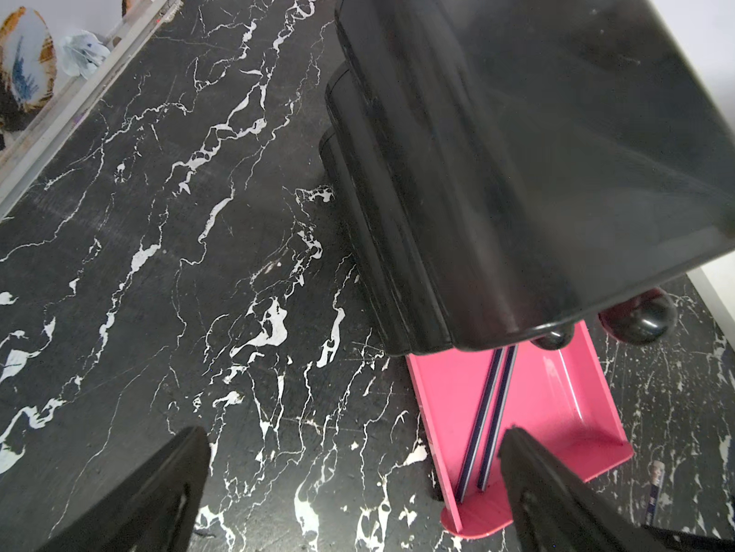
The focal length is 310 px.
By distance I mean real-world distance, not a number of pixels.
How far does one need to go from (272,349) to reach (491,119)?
0.222 meters

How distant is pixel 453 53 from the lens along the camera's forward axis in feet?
0.458

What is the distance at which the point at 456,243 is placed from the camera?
0.457ft

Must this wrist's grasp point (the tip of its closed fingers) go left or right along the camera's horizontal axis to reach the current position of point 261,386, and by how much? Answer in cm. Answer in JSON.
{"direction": "left", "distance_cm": 8.5}

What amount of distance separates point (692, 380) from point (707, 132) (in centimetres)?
32.0

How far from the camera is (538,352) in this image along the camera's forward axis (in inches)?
12.09

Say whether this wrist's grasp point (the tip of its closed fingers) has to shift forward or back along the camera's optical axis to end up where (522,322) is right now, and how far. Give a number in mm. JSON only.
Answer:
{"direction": "forward", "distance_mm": 25}

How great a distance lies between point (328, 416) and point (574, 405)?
0.235m

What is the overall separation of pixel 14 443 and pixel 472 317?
1.034 ft

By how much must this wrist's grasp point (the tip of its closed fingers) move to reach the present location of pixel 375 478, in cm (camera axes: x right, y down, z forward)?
(0.9, 10.7, 16.1)

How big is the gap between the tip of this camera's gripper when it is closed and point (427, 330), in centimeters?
9.8

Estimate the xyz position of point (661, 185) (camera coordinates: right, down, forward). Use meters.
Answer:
(0.131, -0.038, 0.142)

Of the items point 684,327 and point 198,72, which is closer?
point 198,72

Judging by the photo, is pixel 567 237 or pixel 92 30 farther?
pixel 92 30

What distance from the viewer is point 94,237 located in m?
0.251

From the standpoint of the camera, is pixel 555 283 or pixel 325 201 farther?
pixel 325 201

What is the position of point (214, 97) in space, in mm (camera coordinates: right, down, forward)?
(-158, -172, 309)

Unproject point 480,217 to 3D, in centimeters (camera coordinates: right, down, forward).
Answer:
(4.7, -2.3, 13.2)

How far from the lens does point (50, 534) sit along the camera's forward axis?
0.201 metres

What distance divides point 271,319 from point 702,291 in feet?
1.617

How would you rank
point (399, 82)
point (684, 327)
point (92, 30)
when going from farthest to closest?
point (684, 327), point (92, 30), point (399, 82)

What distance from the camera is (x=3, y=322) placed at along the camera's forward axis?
0.730 ft

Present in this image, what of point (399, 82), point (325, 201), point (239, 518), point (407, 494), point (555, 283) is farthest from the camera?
point (325, 201)

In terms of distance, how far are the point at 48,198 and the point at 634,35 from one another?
42.4 cm

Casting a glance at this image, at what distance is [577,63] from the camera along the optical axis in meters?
0.152

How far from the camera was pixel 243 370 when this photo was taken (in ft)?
0.829

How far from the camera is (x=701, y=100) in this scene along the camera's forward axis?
6.48 inches
